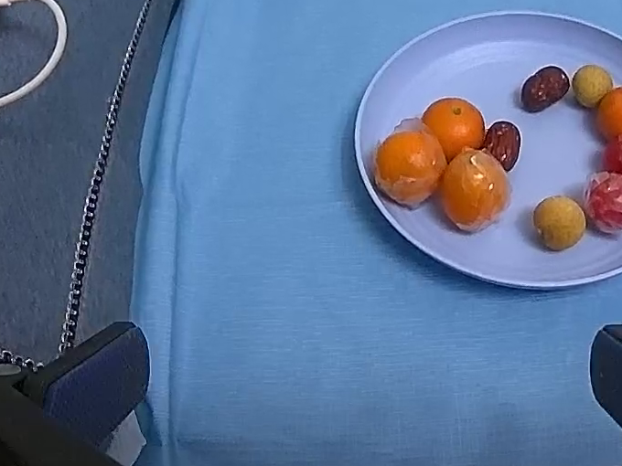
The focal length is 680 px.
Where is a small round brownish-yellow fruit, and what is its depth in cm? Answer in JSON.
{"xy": [559, 220], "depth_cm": 34.9}
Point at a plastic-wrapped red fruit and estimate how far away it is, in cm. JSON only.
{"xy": [610, 200], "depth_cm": 34.8}
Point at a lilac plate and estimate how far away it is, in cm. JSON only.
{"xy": [477, 59], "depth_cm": 44.0}
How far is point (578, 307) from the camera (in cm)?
33.8
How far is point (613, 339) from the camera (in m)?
0.128
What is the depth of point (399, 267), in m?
0.363
